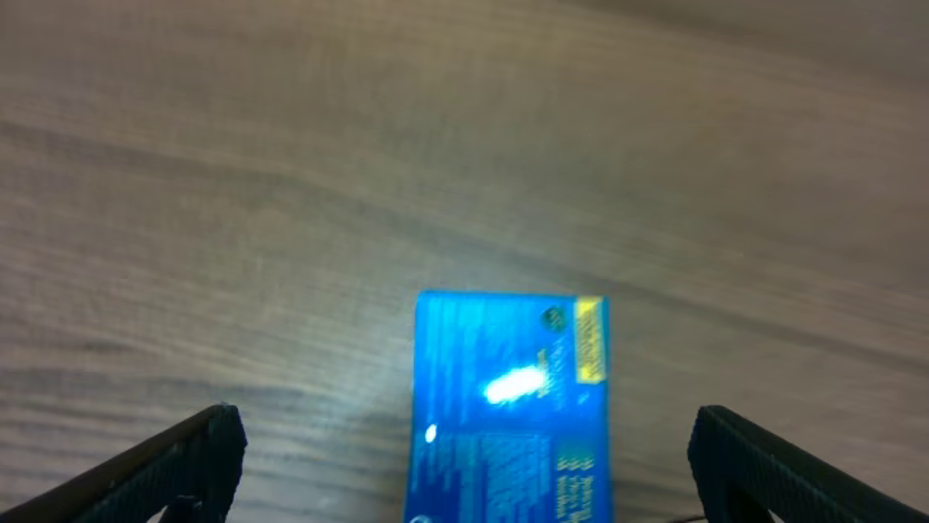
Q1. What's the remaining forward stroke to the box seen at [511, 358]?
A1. It's 3.5 in.

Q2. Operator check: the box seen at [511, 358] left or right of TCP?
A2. The box seen at [511, 358]? right.

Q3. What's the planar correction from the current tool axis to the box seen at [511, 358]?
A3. It's 0.8 in to the right and 1.8 in down.

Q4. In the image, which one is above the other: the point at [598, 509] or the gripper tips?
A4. In the image, the gripper tips are above the point at [598, 509].

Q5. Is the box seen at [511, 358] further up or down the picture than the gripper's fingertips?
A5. In the picture, the box seen at [511, 358] appears further up.

